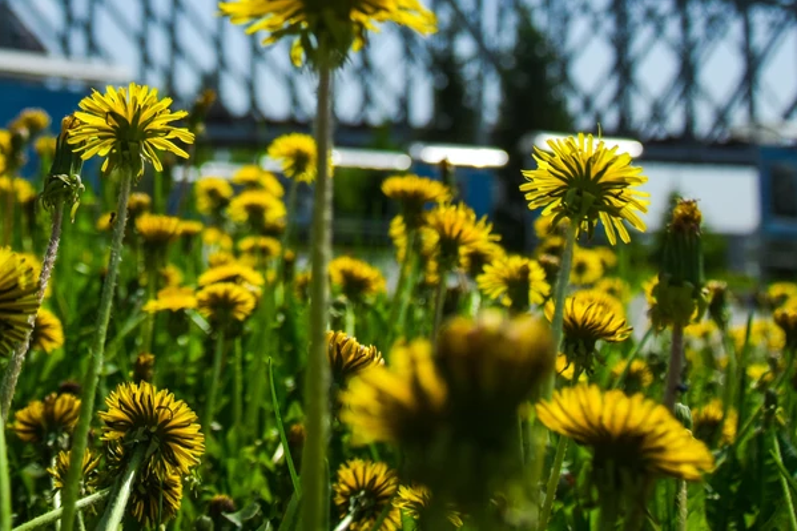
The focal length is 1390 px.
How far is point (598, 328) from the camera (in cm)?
34.4
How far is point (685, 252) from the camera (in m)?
0.346
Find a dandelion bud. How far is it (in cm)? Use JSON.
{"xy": [680, 266], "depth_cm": 34.5}
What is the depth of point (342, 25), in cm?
23.8
